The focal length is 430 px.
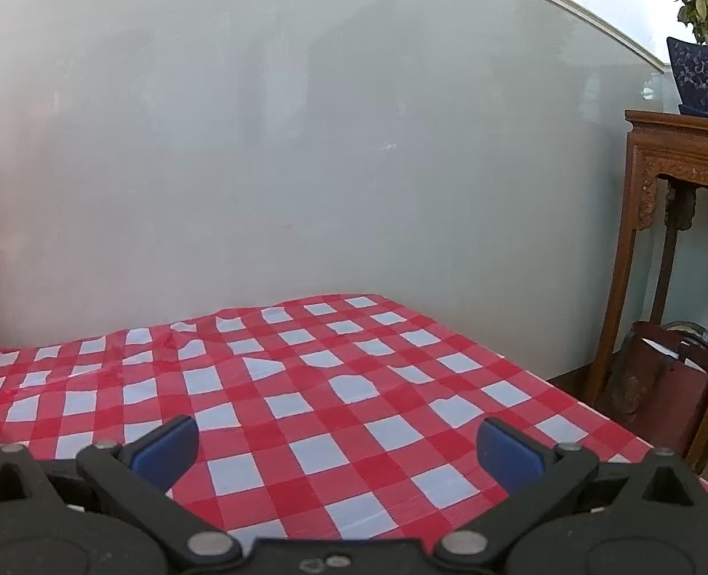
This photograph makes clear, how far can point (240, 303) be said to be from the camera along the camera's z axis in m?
0.51

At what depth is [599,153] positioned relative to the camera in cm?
76.9

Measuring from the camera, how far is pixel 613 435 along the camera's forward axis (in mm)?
259

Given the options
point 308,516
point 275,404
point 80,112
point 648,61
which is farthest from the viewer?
point 648,61

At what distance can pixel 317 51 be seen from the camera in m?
0.48

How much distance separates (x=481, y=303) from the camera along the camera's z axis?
2.291 ft

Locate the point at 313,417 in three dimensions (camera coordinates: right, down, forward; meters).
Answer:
(-0.029, 0.093, 0.299)

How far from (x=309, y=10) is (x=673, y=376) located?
0.81m

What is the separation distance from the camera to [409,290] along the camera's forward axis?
0.62m

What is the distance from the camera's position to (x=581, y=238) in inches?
31.16

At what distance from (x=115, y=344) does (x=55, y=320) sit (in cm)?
9.8

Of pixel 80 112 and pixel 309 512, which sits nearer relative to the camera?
pixel 309 512

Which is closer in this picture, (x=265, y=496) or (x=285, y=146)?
(x=265, y=496)

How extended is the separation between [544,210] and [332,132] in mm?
424

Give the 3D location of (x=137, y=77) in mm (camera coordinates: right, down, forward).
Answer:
(-237, -239, 396)

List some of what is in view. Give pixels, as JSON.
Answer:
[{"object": "carved wooden stand", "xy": [705, 147]}]

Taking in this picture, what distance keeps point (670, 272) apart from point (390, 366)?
0.87 m

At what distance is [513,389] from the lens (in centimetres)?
33.3
